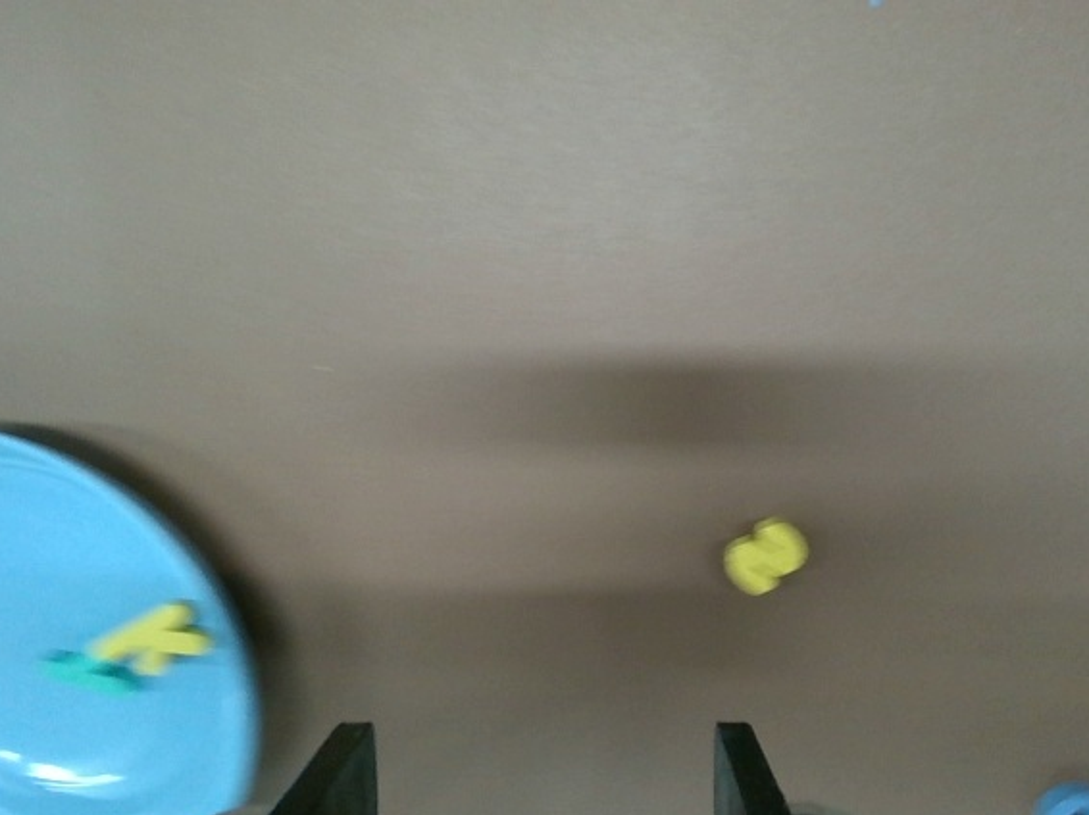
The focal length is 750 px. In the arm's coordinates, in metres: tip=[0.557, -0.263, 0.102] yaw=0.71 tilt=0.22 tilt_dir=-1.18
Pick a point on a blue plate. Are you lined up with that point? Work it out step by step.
Blue plate: pixel (49, 771)
Going straight down, the gripper lands at: (582, 556)
Gap right in the image ≈ -0.215 m
Gap up in the image ≈ -0.091 m
Image right, in the arm's axes = (cos(yaw), sin(yaw)) = (cos(0.71), sin(0.71)) = (0.758, 0.652)
Image up, in the arm's axes = (-sin(yaw), cos(yaw)) = (-0.652, 0.758)
Move = gap right × image right + gap up × image up = -0.215 × (0.758, 0.652) + (-0.091) × (-0.652, 0.758) = (-0.104, -0.209) m
Target = tip + move = (0.557, -0.263) + (-0.104, -0.209) = (0.453, -0.472) m
Length of the move = √((-0.104)² + (-0.209)²) = 0.233 m
Lined up (within 0.02 m)? 0.233 ≥ 0.02, so no
